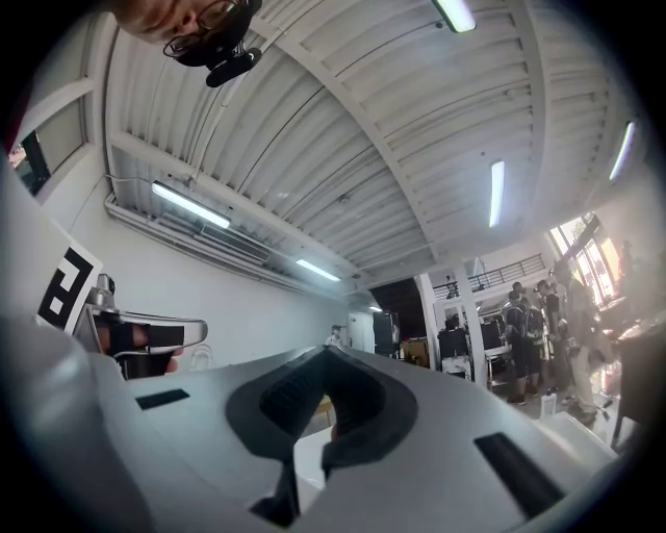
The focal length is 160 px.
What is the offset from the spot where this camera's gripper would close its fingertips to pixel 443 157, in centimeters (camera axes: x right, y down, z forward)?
(125.2, -126.0, 116.7)

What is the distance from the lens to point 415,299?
413.5 centimetres

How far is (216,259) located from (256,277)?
2.949 feet

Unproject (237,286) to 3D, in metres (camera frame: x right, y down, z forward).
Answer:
(-1.878, 0.375, 2.954)

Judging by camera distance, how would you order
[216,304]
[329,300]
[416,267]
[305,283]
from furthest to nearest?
[329,300] → [305,283] → [416,267] → [216,304]

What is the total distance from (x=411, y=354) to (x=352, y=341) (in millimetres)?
2600

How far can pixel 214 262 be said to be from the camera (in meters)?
2.61

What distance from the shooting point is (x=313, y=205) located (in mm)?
2029

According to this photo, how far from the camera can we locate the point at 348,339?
16.098 ft

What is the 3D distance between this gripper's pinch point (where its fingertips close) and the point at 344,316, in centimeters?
531.5

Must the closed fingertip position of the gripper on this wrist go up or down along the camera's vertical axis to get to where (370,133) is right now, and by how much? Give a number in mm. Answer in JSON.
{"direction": "up", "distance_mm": 1220}

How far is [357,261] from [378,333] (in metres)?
1.83

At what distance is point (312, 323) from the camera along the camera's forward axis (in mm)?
4098

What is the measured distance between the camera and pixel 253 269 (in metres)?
2.89

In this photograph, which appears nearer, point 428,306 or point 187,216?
point 187,216

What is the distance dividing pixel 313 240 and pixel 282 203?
85.9cm

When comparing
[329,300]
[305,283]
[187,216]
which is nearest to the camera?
[187,216]

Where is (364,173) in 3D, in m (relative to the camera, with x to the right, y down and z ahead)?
(0.397, -1.068, 1.583)

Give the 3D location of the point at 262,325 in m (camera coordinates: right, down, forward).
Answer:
(-1.413, 1.207, 3.090)

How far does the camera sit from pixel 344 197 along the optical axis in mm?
1892

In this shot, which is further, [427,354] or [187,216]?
[427,354]

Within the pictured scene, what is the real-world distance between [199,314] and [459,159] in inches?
172.69

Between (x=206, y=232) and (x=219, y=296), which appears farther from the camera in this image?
(x=219, y=296)

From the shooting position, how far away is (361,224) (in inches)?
91.90

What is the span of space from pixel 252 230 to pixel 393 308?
13.740 ft

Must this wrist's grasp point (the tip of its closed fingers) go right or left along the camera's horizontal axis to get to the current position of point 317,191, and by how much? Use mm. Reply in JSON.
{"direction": "left", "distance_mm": 134}

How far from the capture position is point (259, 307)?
10.385 feet
